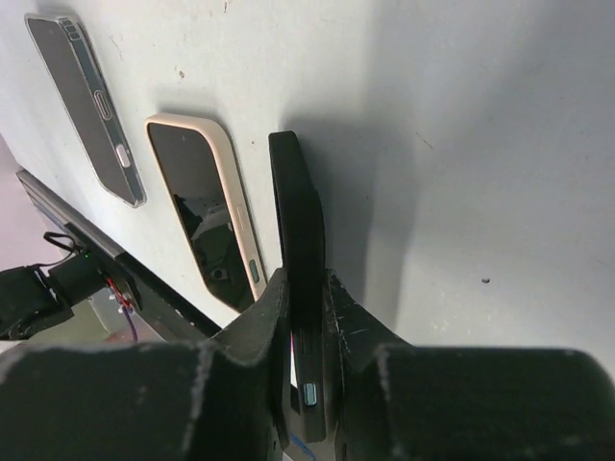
Current distance from fingertips to the phone at (59, 36)? (Unit: cm)

24.9 cm

